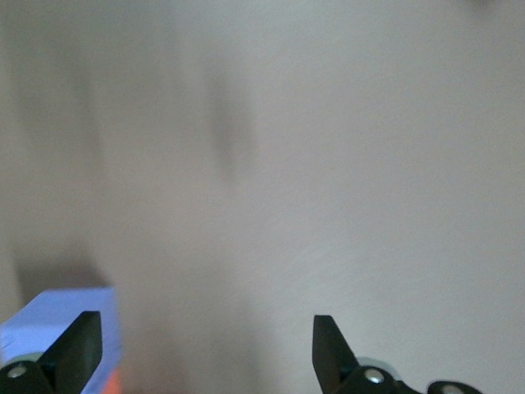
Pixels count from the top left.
Question: Estimate how far the purple block sits to the left or right of the gripper tips. Answer in a sentence.
Answer: The side-to-side move that centers the gripper on the purple block is 11.9 cm to the left.

Question: From the fingertips, how far forward (along the gripper axis) is the purple block? Answer in a sentence.
Answer: The gripper's remaining advance to be level with the purple block is 6.4 cm.

